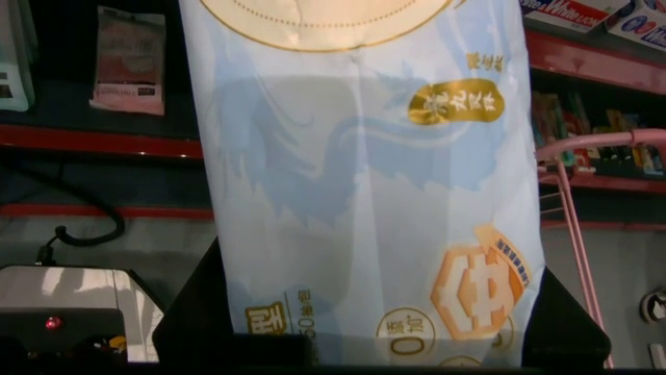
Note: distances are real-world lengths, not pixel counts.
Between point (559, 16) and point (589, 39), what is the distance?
6.9cm

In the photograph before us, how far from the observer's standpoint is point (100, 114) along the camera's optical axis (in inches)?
24.49

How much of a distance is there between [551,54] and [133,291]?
946mm

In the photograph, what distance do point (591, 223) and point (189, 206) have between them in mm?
1663

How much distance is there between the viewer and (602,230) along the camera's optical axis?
1632 mm

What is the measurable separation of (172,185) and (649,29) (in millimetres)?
1077

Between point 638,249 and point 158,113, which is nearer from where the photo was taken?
point 158,113

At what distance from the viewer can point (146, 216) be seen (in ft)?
3.368

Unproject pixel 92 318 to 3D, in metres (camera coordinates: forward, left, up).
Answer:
(0.796, 0.561, -0.302)

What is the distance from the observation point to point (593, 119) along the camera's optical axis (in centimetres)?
106.3

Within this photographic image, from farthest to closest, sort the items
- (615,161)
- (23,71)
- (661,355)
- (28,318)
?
(661,355) → (615,161) → (28,318) → (23,71)

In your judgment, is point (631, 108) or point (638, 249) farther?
point (638, 249)

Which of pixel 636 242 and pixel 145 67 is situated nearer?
pixel 145 67

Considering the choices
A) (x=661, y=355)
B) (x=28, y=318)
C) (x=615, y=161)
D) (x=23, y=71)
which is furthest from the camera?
(x=661, y=355)

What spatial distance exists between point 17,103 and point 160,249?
56.9 centimetres

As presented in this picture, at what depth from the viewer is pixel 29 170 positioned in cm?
89.3

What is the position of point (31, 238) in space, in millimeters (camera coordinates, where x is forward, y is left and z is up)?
(945, 836, -134)

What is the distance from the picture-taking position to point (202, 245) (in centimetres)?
106.3

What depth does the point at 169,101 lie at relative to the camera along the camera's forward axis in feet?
2.167

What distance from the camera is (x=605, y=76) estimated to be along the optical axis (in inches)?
18.77

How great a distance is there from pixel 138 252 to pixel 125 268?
0.056m

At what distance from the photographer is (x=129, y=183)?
975 mm

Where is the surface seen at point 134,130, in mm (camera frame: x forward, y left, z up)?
(631, 366, 110)
